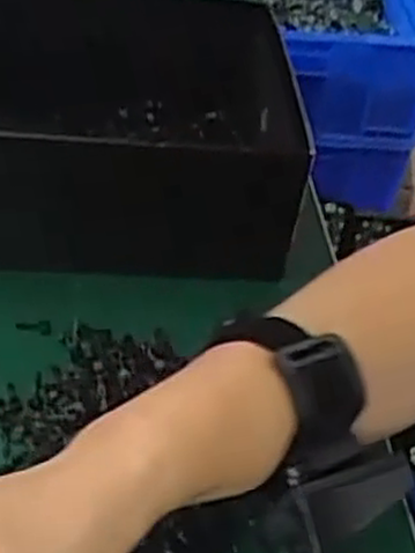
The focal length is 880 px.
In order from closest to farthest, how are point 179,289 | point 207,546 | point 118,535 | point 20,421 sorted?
point 118,535 < point 207,546 < point 20,421 < point 179,289

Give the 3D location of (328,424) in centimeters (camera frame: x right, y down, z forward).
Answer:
(4.8, 5.8, 34.3)

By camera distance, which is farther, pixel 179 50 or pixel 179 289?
pixel 179 50

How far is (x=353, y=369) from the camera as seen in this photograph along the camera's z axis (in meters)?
0.342

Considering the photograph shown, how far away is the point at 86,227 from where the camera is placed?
0.476 metres

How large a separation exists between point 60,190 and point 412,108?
0.708 metres

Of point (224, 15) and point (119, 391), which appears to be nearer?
point (119, 391)

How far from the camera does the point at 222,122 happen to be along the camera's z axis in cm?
62.1

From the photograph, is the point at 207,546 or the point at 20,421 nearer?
the point at 207,546

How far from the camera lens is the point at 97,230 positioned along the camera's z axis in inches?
18.84

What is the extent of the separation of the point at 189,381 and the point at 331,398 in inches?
2.17

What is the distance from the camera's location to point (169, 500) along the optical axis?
300 mm

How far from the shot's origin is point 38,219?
470 mm

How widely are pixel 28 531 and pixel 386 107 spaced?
2.916ft

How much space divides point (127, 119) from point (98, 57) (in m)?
0.044

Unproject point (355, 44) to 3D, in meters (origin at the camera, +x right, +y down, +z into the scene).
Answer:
(0.164, -0.254, 1.021)

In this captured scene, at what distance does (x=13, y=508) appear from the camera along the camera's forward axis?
27.5 cm

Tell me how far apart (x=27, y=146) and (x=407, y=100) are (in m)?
0.721

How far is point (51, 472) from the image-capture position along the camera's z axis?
0.293m

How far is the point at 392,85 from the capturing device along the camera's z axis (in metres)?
1.051

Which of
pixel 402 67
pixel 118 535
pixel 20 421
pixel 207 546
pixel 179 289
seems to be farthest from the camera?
pixel 402 67

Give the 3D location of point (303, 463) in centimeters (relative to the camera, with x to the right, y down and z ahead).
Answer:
(3.7, 7.3, 33.9)
